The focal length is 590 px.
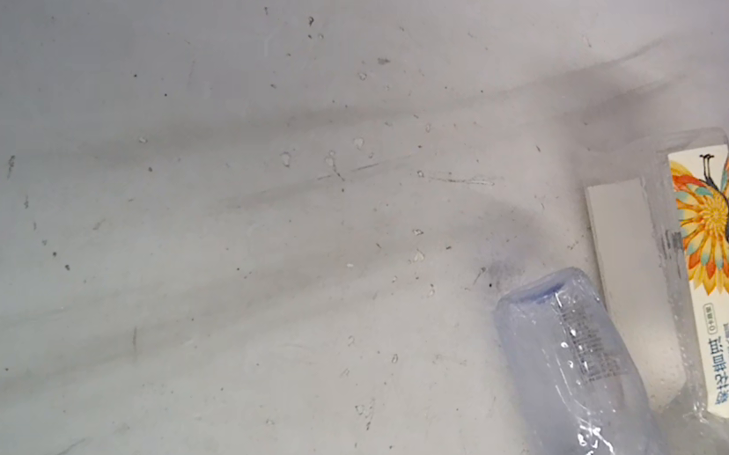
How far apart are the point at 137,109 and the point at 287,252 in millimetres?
76

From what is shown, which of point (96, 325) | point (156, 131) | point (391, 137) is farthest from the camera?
point (391, 137)

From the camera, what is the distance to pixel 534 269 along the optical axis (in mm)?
290

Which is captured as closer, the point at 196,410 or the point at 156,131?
the point at 196,410

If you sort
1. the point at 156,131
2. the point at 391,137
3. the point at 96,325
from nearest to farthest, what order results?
the point at 96,325 → the point at 156,131 → the point at 391,137

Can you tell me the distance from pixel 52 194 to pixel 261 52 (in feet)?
0.320

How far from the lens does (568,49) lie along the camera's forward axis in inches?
12.67

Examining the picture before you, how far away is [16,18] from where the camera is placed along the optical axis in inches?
10.34

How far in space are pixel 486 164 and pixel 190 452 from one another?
7.04 inches

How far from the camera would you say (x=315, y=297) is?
10.39 inches

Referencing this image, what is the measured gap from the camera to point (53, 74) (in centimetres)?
26.1

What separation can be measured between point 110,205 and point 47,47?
60 mm

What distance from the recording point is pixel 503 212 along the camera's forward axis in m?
0.293

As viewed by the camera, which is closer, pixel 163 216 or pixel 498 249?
pixel 163 216

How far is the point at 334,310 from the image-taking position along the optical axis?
0.264m

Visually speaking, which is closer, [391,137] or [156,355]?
[156,355]

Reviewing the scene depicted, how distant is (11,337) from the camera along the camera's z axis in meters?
0.238

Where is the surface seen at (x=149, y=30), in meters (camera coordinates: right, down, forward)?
(-0.082, -0.071, 0.273)

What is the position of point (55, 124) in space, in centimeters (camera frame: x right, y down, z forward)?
(-11.1, -3.3, 25.7)

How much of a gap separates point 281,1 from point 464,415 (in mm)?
192

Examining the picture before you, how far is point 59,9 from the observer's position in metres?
0.267

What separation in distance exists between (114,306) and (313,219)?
0.270ft

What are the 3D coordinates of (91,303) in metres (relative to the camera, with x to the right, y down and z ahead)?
(-0.098, 0.029, 0.246)
